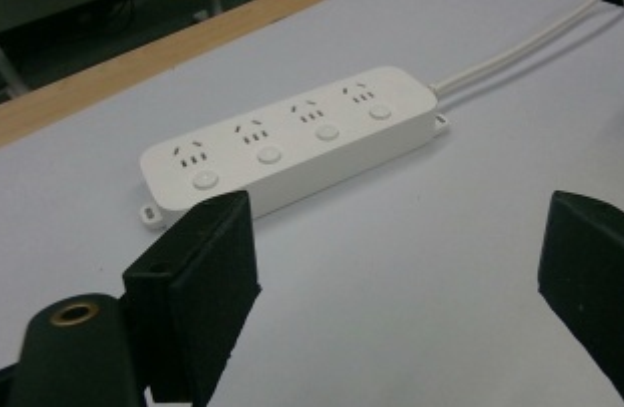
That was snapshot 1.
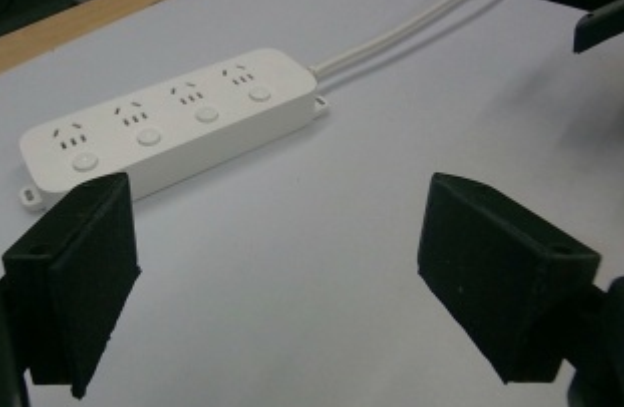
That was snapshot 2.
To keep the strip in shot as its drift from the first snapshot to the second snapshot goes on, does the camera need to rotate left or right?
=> left
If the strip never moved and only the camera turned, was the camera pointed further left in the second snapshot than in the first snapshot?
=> no
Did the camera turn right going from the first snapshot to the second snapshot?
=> yes
